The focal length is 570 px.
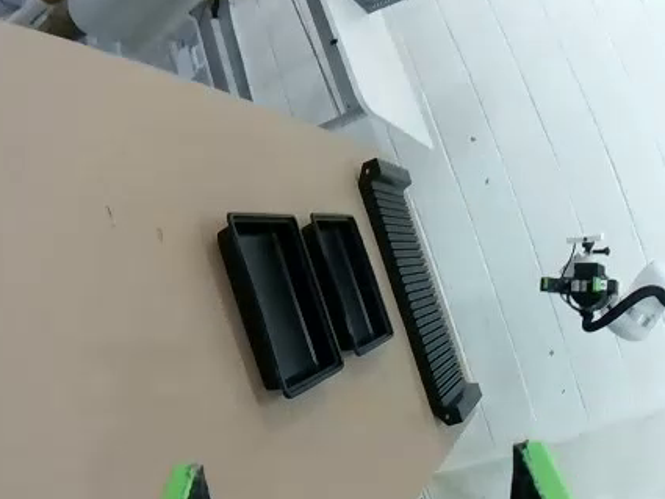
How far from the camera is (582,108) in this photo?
1940mm

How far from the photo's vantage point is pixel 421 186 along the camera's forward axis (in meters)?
2.204

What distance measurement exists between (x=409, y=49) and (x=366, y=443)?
1902 millimetres

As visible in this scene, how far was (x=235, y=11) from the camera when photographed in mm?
2670

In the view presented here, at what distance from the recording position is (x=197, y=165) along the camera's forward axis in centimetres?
58.0

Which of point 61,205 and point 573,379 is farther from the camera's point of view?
point 573,379

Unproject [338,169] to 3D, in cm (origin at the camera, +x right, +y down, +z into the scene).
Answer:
(0.9, -13.1, 92.4)

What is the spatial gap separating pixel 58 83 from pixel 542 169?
6.163ft

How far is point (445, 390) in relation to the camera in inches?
36.84

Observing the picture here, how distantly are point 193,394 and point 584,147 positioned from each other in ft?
6.180

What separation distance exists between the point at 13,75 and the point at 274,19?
2381mm

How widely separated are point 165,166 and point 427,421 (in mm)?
604

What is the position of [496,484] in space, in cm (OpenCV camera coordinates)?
(64.7, 93.2, 205.0)

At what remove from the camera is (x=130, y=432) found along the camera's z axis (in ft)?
1.252

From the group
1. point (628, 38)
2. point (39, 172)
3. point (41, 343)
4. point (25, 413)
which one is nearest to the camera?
point (25, 413)

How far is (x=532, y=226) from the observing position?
79.39 inches

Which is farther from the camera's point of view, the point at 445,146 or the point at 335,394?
the point at 445,146

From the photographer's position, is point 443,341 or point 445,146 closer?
point 443,341

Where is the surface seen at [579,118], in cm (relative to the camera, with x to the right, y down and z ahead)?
(91.5, -50.7, 194.6)

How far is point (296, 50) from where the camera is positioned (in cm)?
251.1

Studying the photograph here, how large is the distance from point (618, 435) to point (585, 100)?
1267 mm

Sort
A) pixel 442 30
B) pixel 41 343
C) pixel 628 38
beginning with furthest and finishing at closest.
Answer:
pixel 442 30, pixel 628 38, pixel 41 343

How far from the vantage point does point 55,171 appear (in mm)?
403
